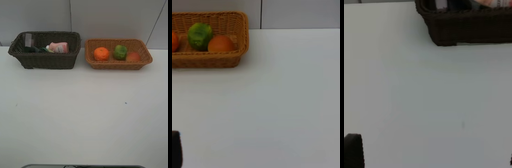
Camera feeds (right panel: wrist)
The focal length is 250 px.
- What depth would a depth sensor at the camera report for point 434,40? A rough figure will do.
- 21 inches
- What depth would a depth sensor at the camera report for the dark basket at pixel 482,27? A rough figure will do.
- 20 inches
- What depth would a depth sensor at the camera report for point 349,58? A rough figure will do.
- 21 inches
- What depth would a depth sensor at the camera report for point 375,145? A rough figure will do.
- 16 inches
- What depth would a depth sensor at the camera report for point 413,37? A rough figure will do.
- 23 inches
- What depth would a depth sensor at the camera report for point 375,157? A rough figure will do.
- 16 inches
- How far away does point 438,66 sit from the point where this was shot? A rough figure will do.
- 20 inches
